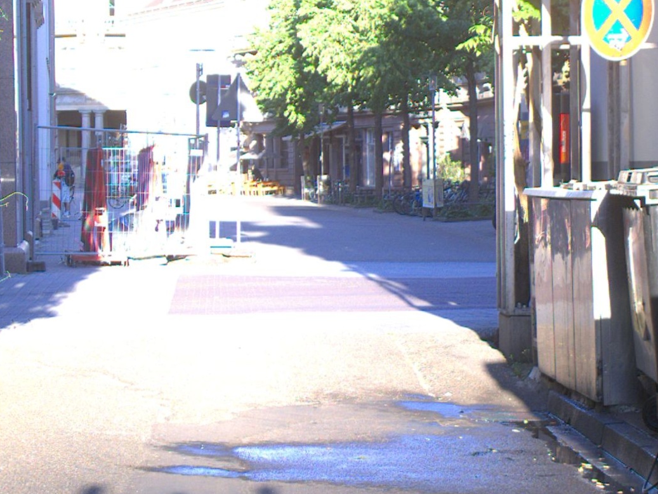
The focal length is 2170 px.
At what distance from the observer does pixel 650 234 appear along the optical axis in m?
12.1

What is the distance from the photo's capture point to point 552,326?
578 inches

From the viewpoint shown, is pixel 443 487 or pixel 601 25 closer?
pixel 443 487

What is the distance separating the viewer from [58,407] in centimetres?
1332

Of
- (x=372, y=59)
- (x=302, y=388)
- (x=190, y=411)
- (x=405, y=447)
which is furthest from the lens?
(x=372, y=59)

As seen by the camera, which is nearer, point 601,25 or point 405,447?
point 405,447

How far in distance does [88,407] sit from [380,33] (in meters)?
66.0

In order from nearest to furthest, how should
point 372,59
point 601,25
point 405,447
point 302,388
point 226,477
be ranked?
point 226,477
point 405,447
point 302,388
point 601,25
point 372,59

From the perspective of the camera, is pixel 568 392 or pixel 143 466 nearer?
pixel 143 466

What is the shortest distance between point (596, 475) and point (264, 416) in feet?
9.46

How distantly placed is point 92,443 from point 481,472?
220 centimetres

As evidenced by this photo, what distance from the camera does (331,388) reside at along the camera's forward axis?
579 inches

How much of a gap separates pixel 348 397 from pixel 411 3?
1965 inches

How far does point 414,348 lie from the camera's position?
17092 mm

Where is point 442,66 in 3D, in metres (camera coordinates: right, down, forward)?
(4.08, -6.44, 78.24)

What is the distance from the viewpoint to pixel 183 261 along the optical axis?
32.9 metres

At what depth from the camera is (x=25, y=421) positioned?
12627mm

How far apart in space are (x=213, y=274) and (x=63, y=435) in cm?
1796

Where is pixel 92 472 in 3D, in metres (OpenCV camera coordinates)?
(-1.17, 1.11, 10.74)

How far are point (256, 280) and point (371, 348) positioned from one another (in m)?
11.4

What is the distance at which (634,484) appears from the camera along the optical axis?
1233cm

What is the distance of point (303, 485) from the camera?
10.6 m

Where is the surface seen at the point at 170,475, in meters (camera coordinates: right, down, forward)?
(-0.78, 1.11, 10.70)
